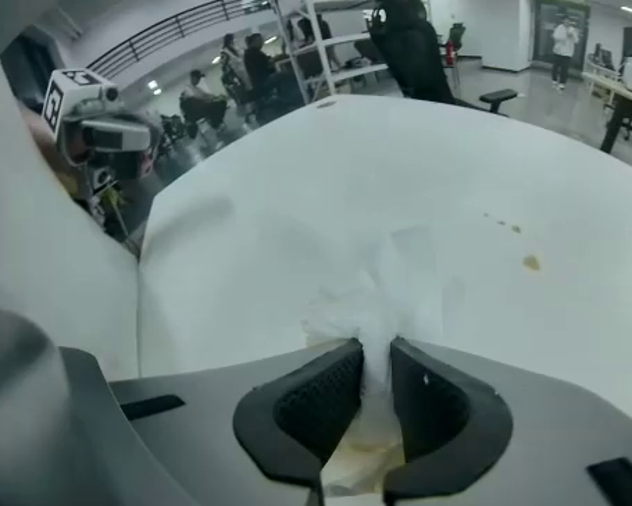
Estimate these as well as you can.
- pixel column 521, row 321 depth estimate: 84 mm
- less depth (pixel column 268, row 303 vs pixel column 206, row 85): pixel column 268, row 303
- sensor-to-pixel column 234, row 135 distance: 2852 mm
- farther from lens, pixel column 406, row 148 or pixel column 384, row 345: pixel column 406, row 148
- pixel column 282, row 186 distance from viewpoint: 284 mm
